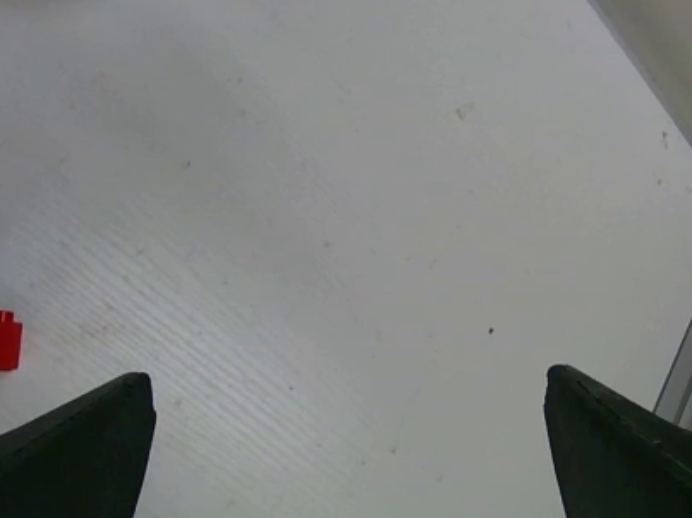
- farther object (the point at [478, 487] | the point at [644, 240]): point at [644, 240]
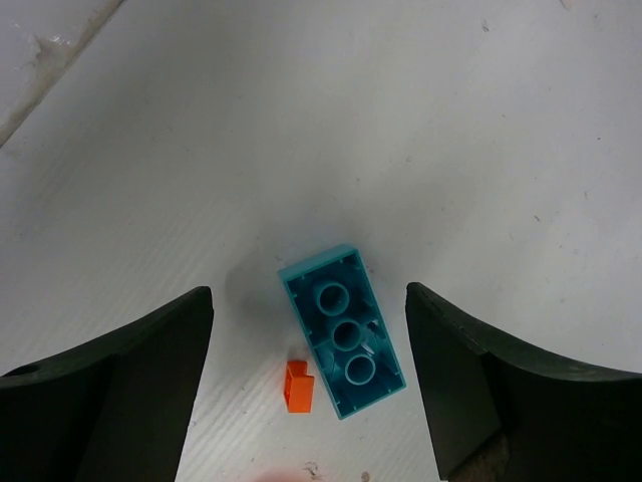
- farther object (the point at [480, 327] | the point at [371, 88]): point at [371, 88]
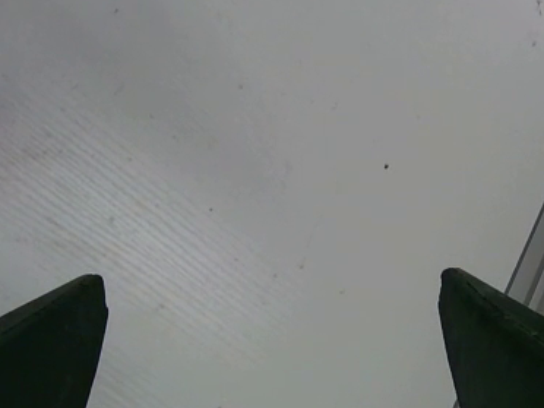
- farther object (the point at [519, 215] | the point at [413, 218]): point at [519, 215]
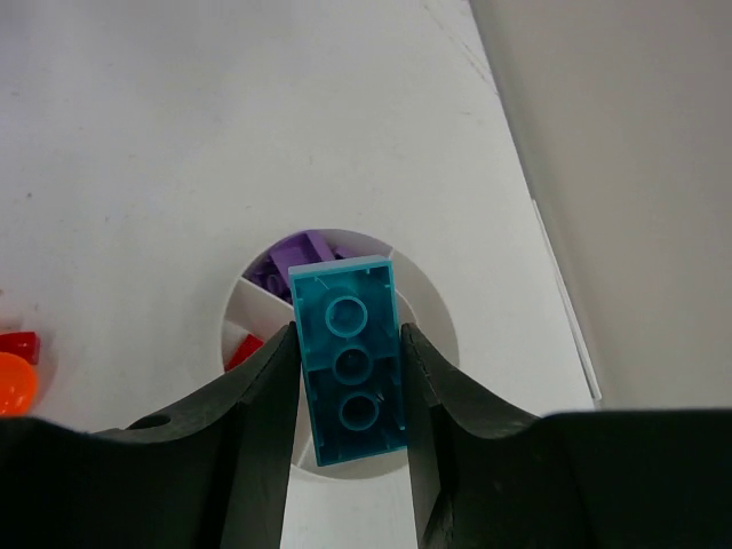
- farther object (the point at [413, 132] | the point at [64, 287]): point at [413, 132]
